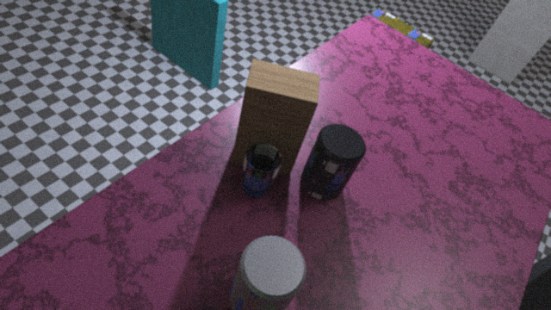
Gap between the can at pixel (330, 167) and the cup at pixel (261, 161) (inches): 2
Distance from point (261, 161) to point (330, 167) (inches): 4
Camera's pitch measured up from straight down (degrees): 41
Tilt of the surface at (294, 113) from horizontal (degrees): 90
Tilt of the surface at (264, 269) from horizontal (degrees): 0
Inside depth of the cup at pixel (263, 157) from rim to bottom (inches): 3
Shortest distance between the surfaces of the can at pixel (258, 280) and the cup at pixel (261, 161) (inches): 4
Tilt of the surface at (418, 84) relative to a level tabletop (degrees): 0
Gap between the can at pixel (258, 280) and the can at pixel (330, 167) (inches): 6
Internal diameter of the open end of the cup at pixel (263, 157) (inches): 2
